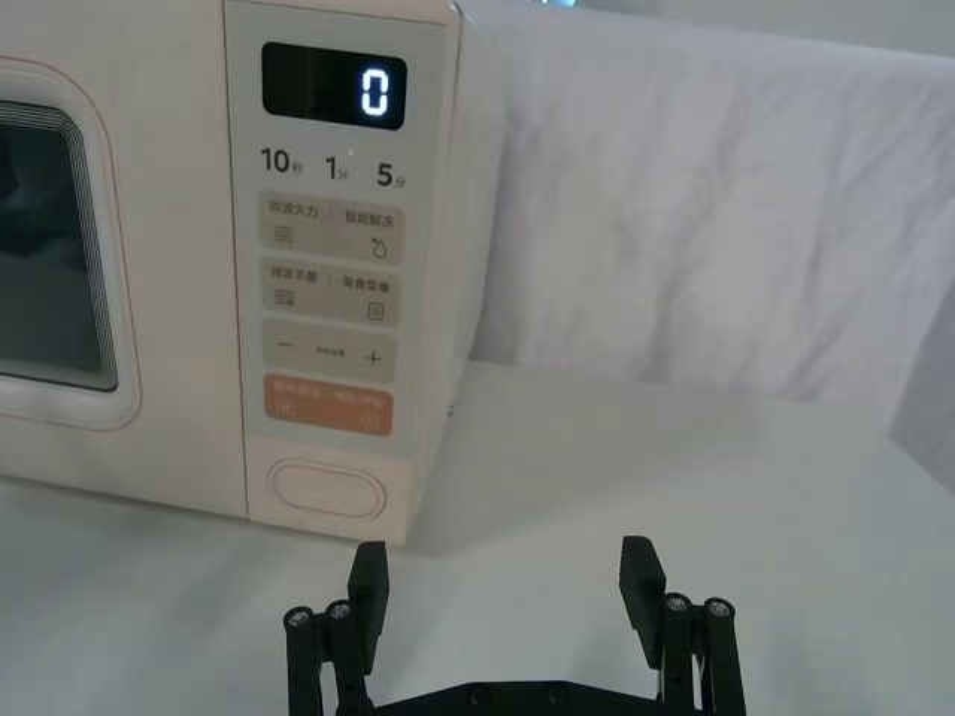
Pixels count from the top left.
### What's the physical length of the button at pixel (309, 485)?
5.5 cm.

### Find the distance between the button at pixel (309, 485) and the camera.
27.9 cm.

